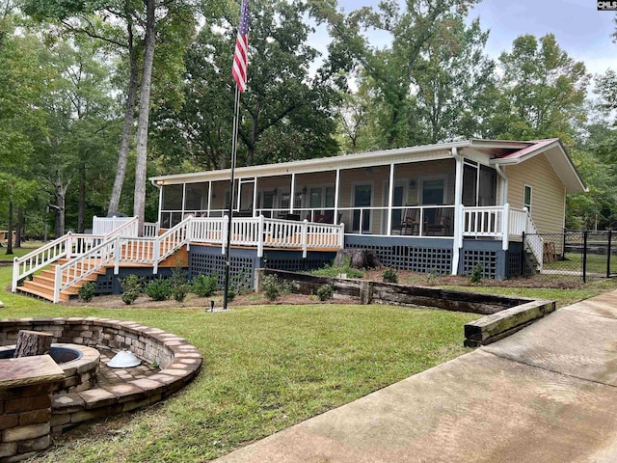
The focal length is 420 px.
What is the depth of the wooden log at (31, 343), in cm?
339.1
